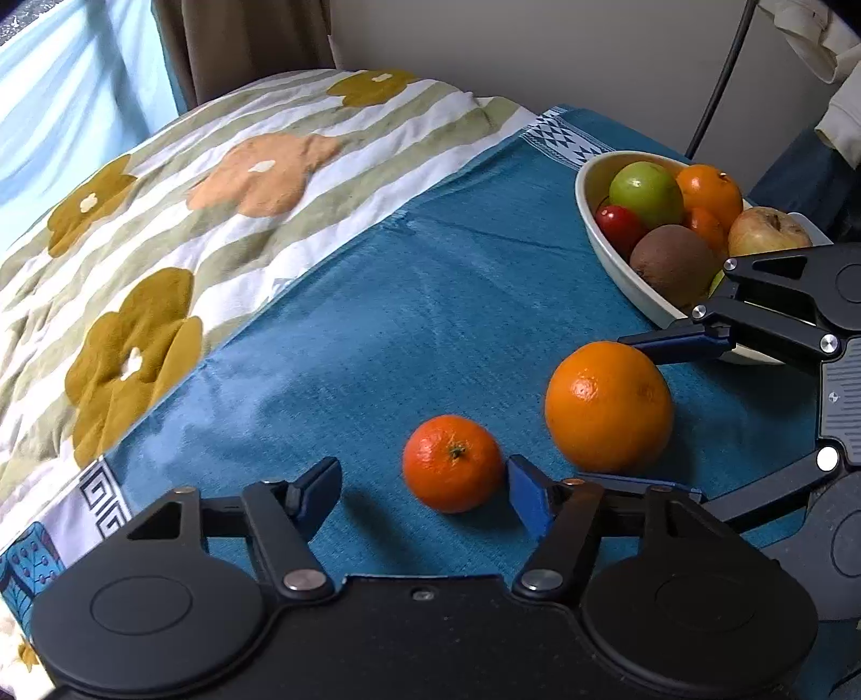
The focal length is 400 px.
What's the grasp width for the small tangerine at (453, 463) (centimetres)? 3.9
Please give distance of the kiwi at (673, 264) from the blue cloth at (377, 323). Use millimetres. 166
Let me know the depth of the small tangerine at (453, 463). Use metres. 0.143
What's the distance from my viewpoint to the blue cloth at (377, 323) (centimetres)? 20.6
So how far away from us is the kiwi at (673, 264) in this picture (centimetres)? 18.4
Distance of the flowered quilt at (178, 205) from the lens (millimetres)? 565
